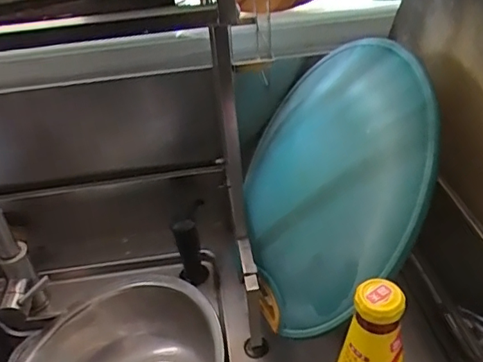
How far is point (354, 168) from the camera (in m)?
0.597
